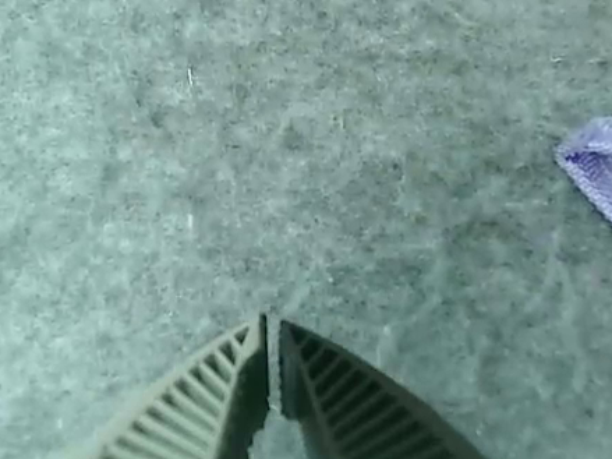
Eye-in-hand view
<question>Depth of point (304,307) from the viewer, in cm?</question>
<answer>It's about 15.5 centimetres away.</answer>
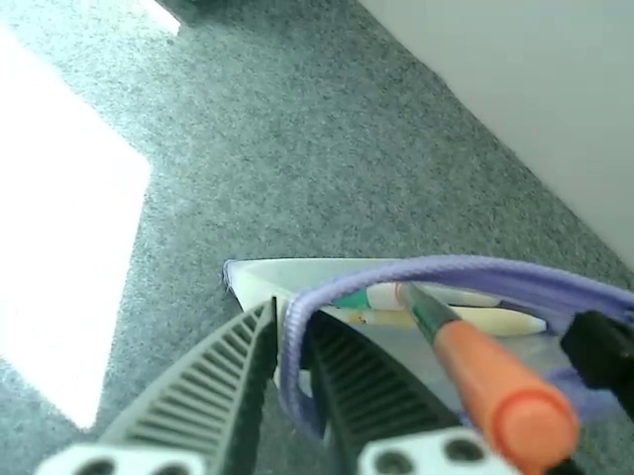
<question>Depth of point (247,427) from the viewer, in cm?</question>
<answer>It's about 9.1 centimetres away.</answer>
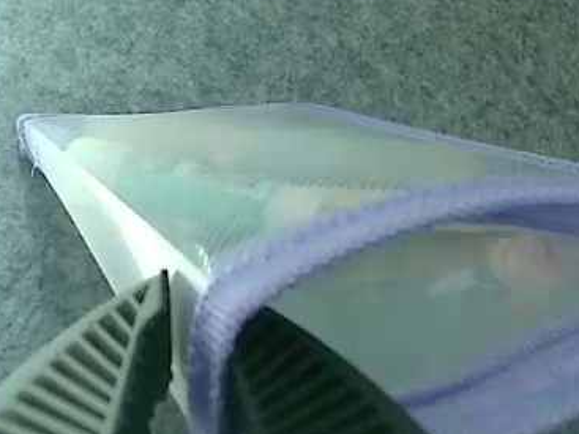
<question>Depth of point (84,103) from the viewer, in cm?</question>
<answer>It's about 29.2 centimetres away.</answer>
